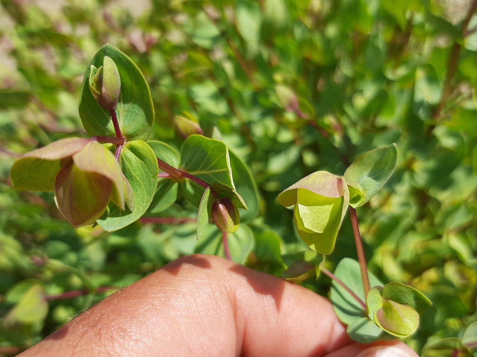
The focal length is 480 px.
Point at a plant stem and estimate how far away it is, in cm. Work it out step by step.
Pixel: (360, 251)
Edges: (351, 207), (366, 295)
Apparent size = sqrt((366 - 351)**2 + (295 - 207)**2) = 89 px
Real size ~ 1.7 cm
Distance = focal length * real size / apparent size = 480 * 1.7 / 89 = 9.2 cm
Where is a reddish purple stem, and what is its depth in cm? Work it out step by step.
Pixel: (344, 286)
Edges: (320, 266), (367, 308)
Apparent size = sqrt((367 - 320)**2 + (308 - 266)**2) = 63 px
Real size ~ 1.3 cm
Distance = focal length * real size / apparent size = 480 * 1.3 / 63 = 9.9 cm
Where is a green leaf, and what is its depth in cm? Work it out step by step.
Pixel: (127, 105)
Edges: (107, 44), (128, 140)
Apparent size = sqrt((128 - 107)**2 + (140 - 44)**2) = 98 px
Real size ~ 1.8 cm
Distance = focal length * real size / apparent size = 480 * 1.8 / 98 = 8.8 cm
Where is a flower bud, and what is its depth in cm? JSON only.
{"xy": [106, 83], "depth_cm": 8.0}
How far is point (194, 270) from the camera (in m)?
0.114
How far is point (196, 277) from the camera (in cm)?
11.3
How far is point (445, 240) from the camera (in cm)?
13.9
